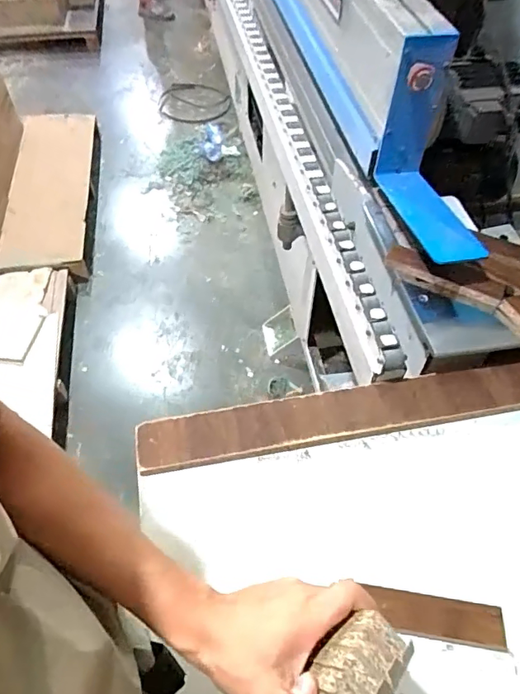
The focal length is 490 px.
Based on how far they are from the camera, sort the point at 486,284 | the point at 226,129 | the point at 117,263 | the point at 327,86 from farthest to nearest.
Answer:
the point at 226,129 → the point at 117,263 → the point at 327,86 → the point at 486,284

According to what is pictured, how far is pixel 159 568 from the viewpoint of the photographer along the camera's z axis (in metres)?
0.389

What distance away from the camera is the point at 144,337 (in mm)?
1978

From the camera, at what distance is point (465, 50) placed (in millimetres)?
817

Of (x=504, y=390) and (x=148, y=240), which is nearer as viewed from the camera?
(x=504, y=390)

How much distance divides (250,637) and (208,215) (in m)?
2.069

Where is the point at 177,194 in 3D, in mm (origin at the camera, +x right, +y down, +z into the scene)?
(-404, -749, 2388)

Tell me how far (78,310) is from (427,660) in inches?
71.68

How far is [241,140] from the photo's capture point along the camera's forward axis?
2.532 m

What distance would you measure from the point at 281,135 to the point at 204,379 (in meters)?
0.932

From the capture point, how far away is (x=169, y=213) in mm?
2299

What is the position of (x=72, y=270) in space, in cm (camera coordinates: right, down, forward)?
(-74.5, -30.3, 192.7)

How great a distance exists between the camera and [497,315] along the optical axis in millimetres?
681

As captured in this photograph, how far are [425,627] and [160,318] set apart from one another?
163.6cm

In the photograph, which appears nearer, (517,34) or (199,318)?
(517,34)

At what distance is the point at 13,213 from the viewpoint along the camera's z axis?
2133 mm

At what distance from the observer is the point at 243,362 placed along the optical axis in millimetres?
1726

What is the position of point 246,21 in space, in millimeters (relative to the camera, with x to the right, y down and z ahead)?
(-40, -955, 1427)

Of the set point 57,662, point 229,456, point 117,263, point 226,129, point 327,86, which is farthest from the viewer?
point 226,129

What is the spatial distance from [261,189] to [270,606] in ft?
6.851

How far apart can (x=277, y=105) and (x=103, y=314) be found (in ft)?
4.106

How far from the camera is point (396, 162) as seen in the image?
78.8 cm

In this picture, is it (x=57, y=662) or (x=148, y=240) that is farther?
(x=148, y=240)
